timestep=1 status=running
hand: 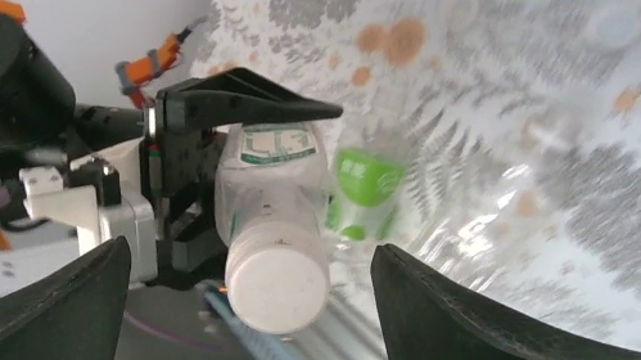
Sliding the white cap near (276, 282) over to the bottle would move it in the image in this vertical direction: up.
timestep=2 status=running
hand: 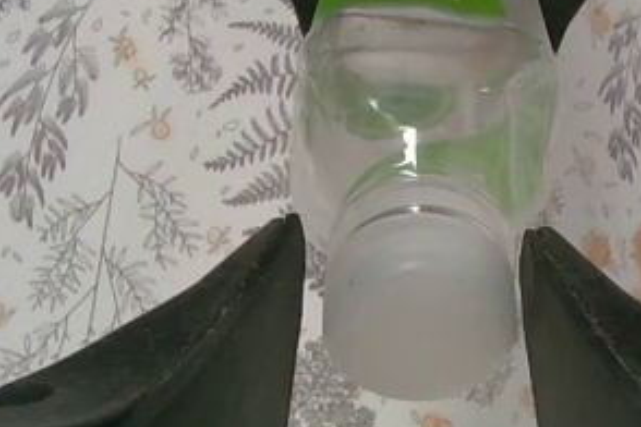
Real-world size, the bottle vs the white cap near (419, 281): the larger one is the bottle.
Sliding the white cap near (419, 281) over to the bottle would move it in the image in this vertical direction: up.
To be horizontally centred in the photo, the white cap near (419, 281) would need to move left.
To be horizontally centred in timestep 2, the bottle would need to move left.
